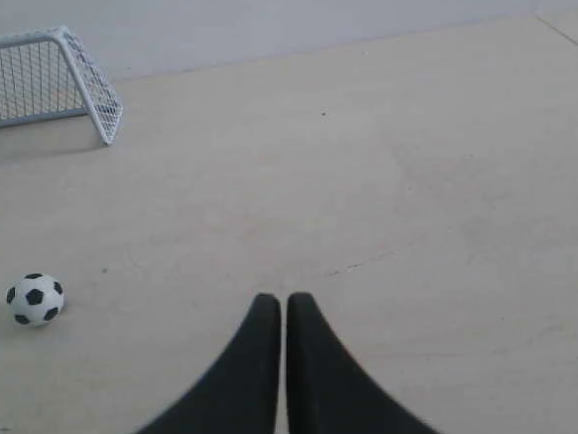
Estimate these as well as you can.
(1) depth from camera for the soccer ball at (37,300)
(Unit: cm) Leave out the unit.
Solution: 32.7
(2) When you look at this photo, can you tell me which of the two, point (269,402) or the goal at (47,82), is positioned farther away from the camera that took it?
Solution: goal at (47,82)
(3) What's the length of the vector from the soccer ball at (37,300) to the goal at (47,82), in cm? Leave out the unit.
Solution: 39.8
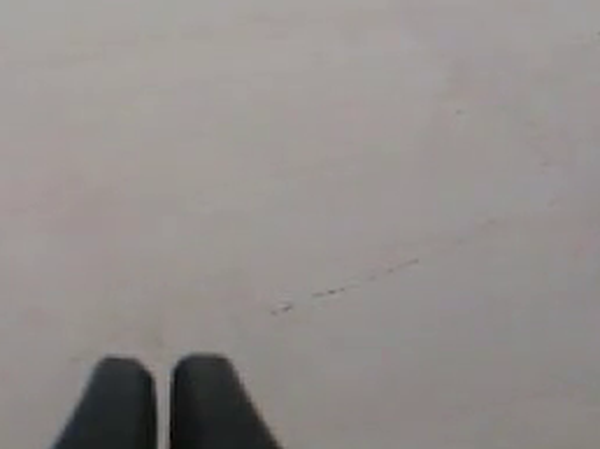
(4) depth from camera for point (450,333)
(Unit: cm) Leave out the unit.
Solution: 33.8
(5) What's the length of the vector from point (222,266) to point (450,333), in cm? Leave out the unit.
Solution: 7.3
